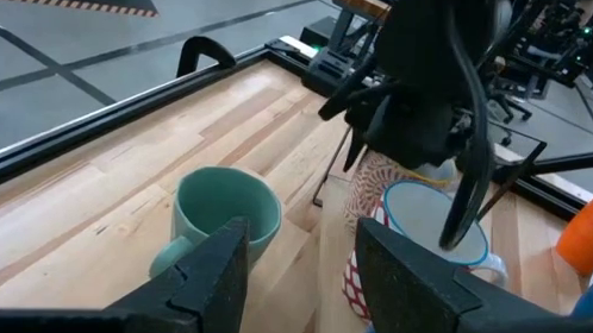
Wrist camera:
Input: Quick one: point [448, 196] nearer the lens than point [317, 189]? Answer in JSON.
Output: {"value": true}
Input: What's the distance from my viewpoint to point [305, 315] (centimetres)? Answer in JSON.
Output: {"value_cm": 37.1}
Input: Depth to point [419, 31], please. I need it in centimetres. Answer in JSON.
Output: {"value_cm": 22.6}
Input: I want the depth gap: how far behind point [179, 303] is point [301, 14] (centimetres)? Answer in JSON.
Output: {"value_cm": 424.2}
Input: What distance is point [238, 19] from the camera at (centimetres)? Answer in JSON.
Output: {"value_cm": 353.6}
